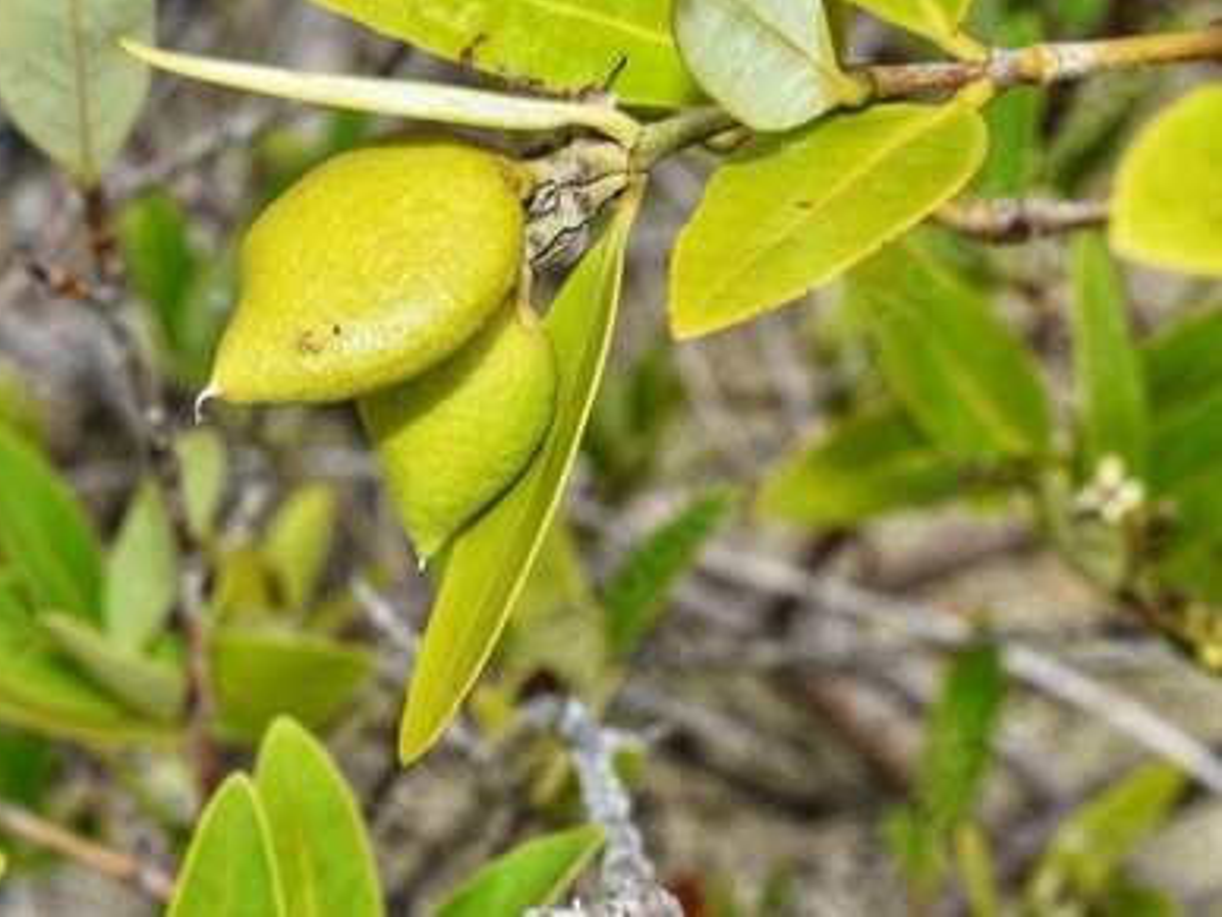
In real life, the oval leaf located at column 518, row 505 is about 4.7 cm long.
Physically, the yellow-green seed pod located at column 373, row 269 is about 2.8 cm in length.
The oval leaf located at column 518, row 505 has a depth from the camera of 20.2 cm.
